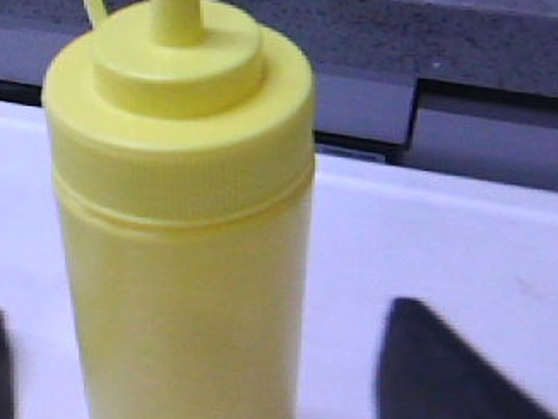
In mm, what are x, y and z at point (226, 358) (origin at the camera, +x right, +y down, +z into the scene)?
(-12, 34, 197)

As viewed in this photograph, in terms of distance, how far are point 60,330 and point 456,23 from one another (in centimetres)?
21.6

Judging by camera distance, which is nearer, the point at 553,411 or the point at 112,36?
the point at 553,411

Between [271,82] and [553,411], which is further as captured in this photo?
[271,82]

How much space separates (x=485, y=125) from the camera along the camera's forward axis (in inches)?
16.84

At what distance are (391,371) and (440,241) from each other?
0.274 metres

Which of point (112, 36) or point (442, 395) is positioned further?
point (112, 36)

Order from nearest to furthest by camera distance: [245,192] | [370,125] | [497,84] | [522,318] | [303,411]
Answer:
1. [245,192]
2. [303,411]
3. [522,318]
4. [497,84]
5. [370,125]

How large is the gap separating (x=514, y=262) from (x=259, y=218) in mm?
240

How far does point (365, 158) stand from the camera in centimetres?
44.9

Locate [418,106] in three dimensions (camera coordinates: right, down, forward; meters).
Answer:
(0.070, -0.052, 0.432)

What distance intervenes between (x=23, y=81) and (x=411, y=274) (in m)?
0.247

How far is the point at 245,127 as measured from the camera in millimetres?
167

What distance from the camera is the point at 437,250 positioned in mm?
393

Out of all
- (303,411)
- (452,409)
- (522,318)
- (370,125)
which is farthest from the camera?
(370,125)

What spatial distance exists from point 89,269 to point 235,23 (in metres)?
0.064

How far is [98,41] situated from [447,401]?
0.346ft

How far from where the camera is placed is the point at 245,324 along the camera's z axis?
0.632 ft

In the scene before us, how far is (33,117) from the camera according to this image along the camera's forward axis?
1.505 feet

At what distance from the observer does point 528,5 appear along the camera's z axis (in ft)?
1.228

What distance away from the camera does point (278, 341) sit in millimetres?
207

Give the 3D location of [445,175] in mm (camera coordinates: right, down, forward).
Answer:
(83, -18, 436)

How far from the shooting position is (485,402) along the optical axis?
0.352 ft
